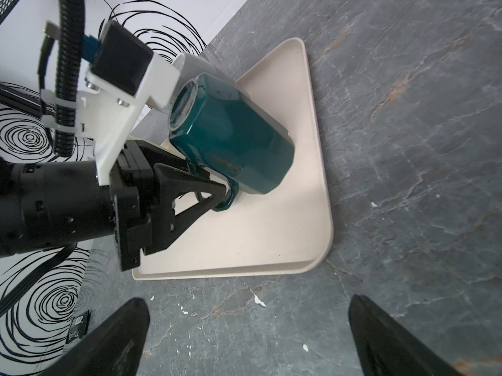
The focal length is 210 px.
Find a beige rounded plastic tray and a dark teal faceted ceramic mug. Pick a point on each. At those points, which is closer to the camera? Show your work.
Beige rounded plastic tray: pixel (279, 234), depth ≈ 21.0 cm
Dark teal faceted ceramic mug: pixel (233, 143), depth ≈ 18.6 cm
Depths: 18.6 < 21.0
Answer: dark teal faceted ceramic mug
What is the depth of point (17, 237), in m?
0.13
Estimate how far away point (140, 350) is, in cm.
8.8
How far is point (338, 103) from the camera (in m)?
0.21
